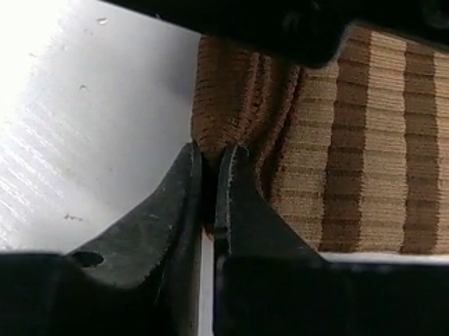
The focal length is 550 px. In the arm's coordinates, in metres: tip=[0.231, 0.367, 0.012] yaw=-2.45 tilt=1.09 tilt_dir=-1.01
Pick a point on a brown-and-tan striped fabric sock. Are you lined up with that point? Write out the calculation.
Brown-and-tan striped fabric sock: pixel (406, 147)
Going straight down, the gripper lands at: (211, 161)
Offset right in the picture ≈ 0.062 m
Offset up in the picture ≈ 0.006 m
Picture right, in the arm's axes = (cos(yaw), sin(yaw)) = (cos(-2.45), sin(-2.45)) = (-0.770, -0.638)
Picture up, in the arm's axes = (-sin(yaw), cos(yaw)) = (0.638, -0.770)
Move = offset right × picture right + offset up × picture up = 0.062 × (-0.770, -0.638) + 0.006 × (0.638, -0.770) = (-0.044, -0.044) m
Goal = tip + move = (0.231, 0.367) + (-0.044, -0.044) = (0.187, 0.323) m
Distance to move = √((-0.044)² + (-0.044)²) = 0.062 m
Lined up (within 0.02 m)? 0.062 ≥ 0.02, so no
